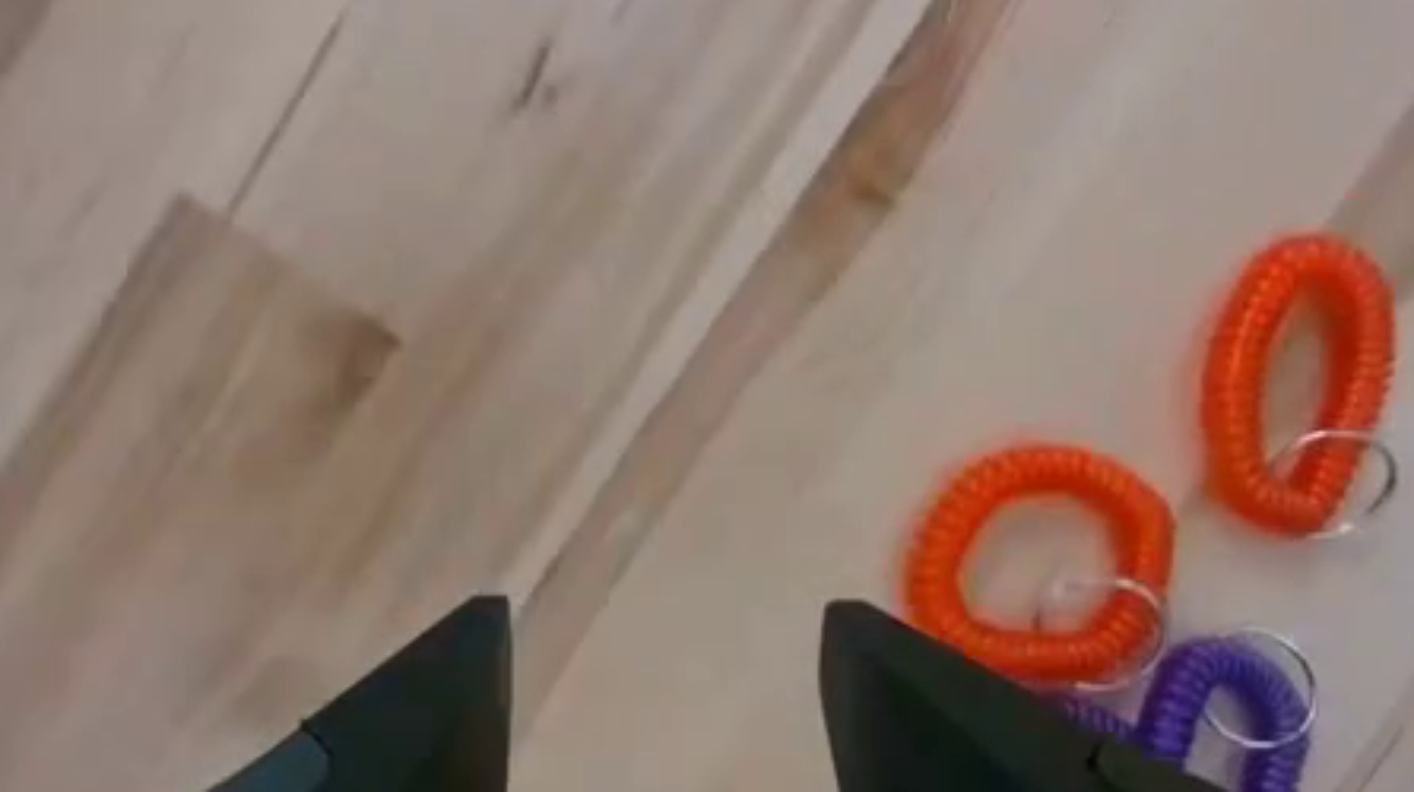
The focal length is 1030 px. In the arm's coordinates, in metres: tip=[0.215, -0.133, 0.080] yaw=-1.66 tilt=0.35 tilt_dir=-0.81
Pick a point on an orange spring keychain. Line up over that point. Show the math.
Orange spring keychain: pixel (1031, 654)
Spot straight below the gripper: (539, 537)
Gap right in the image ≈ 0.099 m
Gap up in the image ≈ -0.026 m
Image right, in the arm's axes = (cos(yaw), sin(yaw)) = (cos(-1.66), sin(-1.66)) = (-0.089, -0.996)
Image up, in the arm's axes = (-sin(yaw), cos(yaw)) = (0.996, -0.089)
Move = gap right × image right + gap up × image up = 0.099 × (-0.089, -0.996) + (-0.026) × (0.996, -0.089) = (-0.035, -0.096) m
New position = tip + move = (0.215, -0.133) + (-0.035, -0.096) = (0.180, -0.229) m
Distance to move = √((-0.035)² + (-0.096)²) = 0.102 m
Lined up before moving (within 0.02 m)? 0.102 ≥ 0.02, so no
